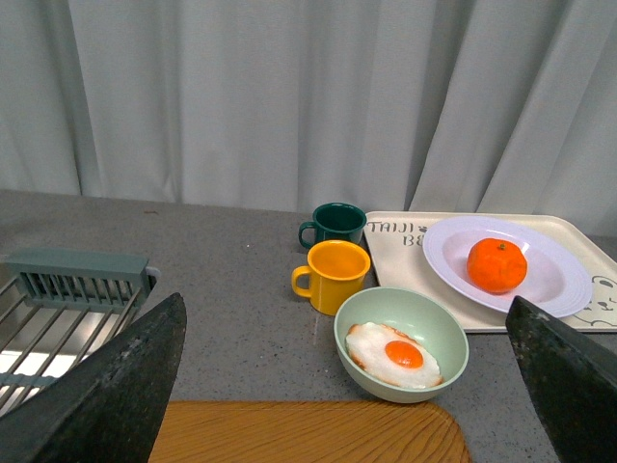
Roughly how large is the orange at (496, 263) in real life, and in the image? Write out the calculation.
True size: about 7.3 cm
Edge pixels: (496, 238), (496, 292)
Apparent size = 292 - 238 = 54 px
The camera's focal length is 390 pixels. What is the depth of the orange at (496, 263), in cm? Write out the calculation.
Distance = focal length * true size / apparent size = 390 * 7.3 / 54 = 52.7 cm
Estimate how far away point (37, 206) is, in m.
0.670
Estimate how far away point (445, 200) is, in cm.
67.0
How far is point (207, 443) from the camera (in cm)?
32.8
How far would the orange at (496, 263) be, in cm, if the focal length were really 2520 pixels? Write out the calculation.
Distance = focal length * true size / apparent size = 2520 * 7.3 / 54 = 340.7 cm
